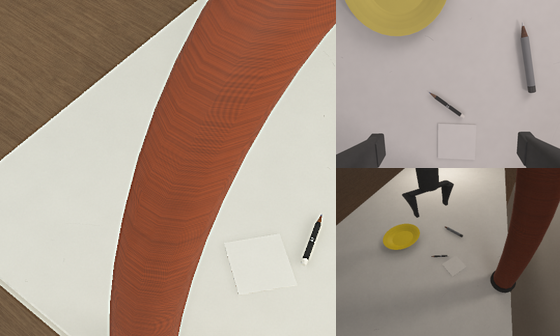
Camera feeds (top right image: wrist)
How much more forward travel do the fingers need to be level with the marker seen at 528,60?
205 mm

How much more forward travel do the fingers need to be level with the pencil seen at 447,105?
217 mm

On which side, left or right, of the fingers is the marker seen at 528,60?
right

